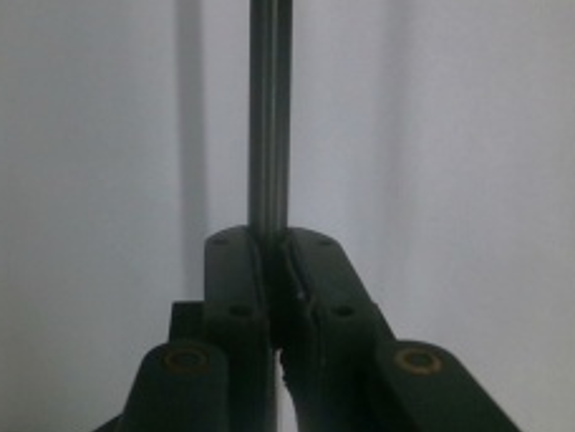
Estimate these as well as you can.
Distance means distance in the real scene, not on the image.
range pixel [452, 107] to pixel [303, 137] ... 4.5 cm
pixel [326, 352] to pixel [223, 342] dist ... 1.4 cm
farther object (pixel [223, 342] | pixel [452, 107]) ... pixel [452, 107]
